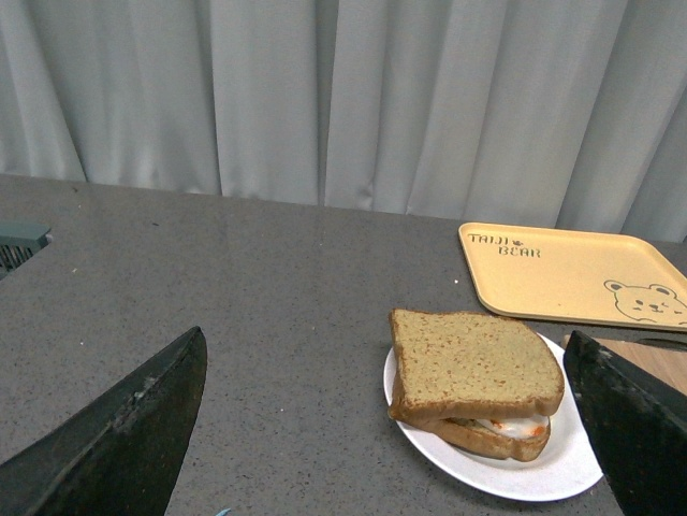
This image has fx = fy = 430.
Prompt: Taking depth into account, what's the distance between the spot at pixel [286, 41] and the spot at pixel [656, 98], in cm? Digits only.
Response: 53.3

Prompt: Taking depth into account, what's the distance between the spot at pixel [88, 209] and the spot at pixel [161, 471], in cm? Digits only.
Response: 75.6

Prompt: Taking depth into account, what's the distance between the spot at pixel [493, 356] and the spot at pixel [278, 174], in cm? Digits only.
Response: 49.0

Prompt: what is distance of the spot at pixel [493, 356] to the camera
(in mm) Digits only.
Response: 374

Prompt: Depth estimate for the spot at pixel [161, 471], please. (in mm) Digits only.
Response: 80

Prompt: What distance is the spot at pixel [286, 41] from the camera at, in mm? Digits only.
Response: 611

